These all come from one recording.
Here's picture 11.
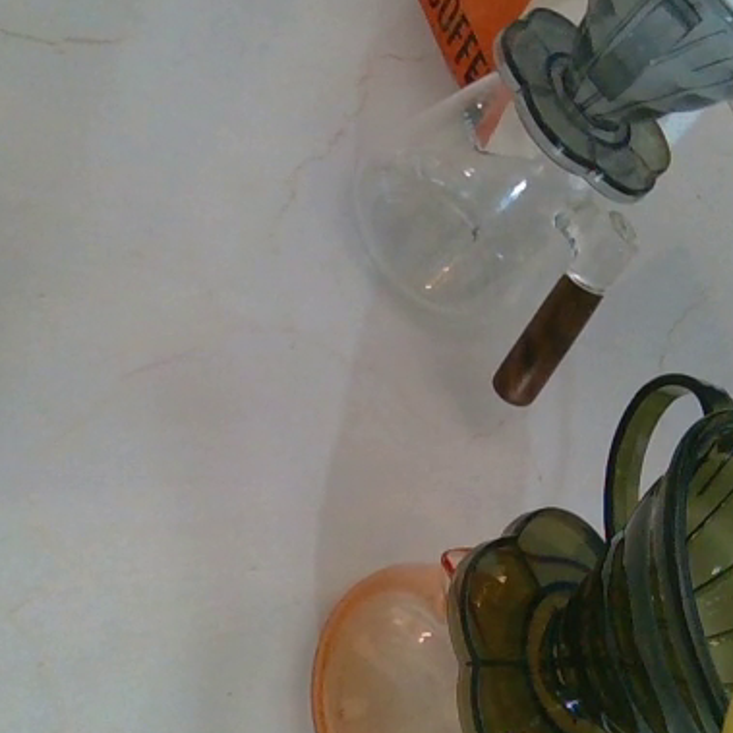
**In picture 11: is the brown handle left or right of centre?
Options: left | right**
right

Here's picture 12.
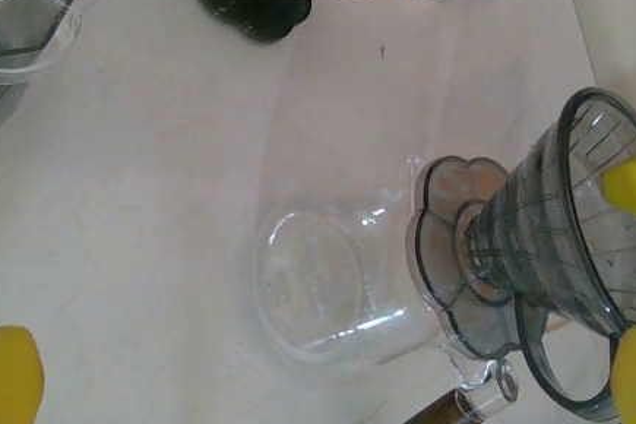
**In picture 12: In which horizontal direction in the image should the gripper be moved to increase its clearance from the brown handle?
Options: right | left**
left

